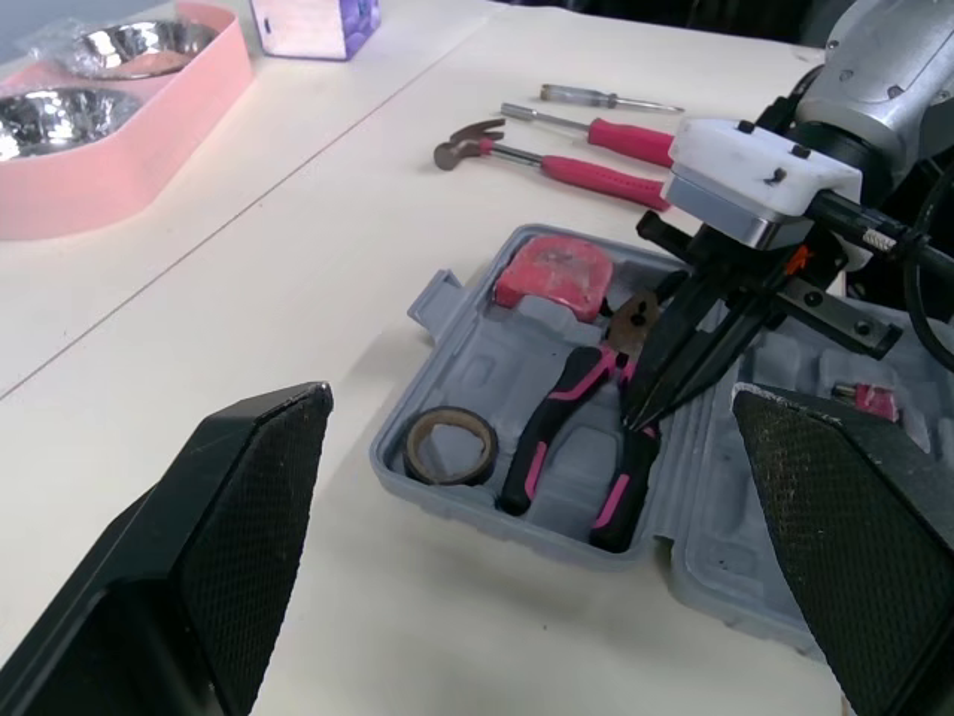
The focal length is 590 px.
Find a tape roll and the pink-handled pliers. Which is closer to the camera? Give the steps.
Tape roll: at (462, 418), depth ~ 27.3 cm
Pink-handled pliers: at (479, 140), depth ~ 46.1 cm
Comparison: 27.3 < 46.1
Closer: tape roll
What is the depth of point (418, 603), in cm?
22.4
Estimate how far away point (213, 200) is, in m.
0.423
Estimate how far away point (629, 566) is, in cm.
22.3
